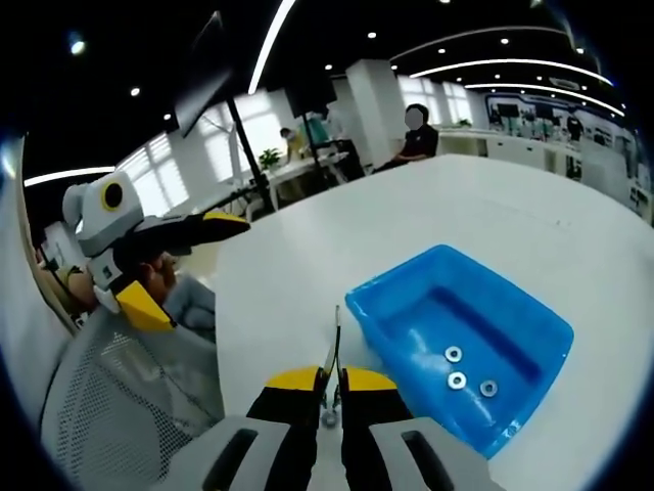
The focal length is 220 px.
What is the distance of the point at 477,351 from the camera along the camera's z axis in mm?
145

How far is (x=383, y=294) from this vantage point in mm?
195

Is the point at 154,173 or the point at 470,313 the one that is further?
the point at 154,173

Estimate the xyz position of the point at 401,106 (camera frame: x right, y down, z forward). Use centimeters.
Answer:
(127.1, -276.9, 297.9)

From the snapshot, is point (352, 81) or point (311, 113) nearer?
point (311, 113)

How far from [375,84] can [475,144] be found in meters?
1.903

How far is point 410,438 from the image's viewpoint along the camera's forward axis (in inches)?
1.81

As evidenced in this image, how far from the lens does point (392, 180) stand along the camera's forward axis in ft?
2.159

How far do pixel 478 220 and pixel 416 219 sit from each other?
0.123m

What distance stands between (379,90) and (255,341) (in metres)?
4.000

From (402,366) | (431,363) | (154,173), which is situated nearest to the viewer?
(402,366)

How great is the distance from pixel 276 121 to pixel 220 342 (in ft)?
13.841

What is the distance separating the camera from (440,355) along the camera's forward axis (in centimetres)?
15.7

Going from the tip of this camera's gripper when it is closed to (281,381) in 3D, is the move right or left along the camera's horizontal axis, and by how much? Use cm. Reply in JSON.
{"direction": "left", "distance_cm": 2.5}

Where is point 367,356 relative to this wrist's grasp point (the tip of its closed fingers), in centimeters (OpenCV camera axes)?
(3.1, 2.5, 5.9)

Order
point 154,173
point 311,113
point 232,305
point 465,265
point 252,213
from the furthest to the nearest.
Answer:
point 154,173 → point 252,213 → point 311,113 → point 232,305 → point 465,265

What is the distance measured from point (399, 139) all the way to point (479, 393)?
3932mm

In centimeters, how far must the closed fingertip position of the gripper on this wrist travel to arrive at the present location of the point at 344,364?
6.7

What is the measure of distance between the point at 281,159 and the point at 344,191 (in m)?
2.977

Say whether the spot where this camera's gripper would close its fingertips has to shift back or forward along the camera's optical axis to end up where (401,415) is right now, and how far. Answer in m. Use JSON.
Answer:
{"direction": "back", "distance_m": 0.070}

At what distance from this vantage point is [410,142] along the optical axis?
5.705ft

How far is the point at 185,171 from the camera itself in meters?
3.078

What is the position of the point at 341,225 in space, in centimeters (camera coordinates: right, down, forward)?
(2.5, -7.6, 44.6)

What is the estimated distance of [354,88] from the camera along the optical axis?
3.002 metres

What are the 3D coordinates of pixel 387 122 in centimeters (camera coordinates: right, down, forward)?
(98.5, -237.8, 303.0)

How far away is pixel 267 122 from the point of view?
3.297 m

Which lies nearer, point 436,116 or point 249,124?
point 249,124
